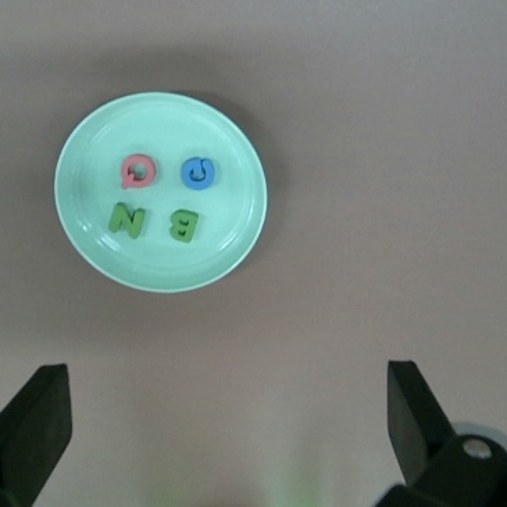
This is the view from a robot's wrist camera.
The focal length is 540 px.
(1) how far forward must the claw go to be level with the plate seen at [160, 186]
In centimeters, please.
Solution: Around 36.2 cm.
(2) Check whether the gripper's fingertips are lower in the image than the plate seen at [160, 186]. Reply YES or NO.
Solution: YES.
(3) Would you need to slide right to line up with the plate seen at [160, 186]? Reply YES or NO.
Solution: NO.
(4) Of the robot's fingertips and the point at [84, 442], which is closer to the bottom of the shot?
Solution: The point at [84, 442].
